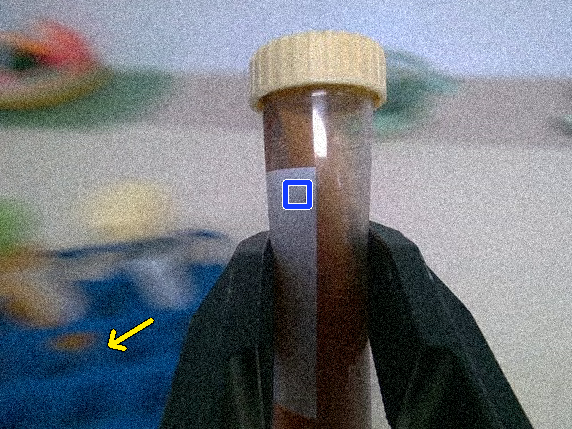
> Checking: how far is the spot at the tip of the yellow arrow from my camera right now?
The spot at the tip of the yellow arrow appears at a camera distance of 0.187 m.
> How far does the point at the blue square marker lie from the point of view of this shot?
The camera sees the point at the blue square marker at a depth of 0.076 m.
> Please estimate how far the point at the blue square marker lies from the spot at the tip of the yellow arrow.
The direct distance between the point at the blue square marker and the spot at the tip of the yellow arrow works out to 0.165 m.
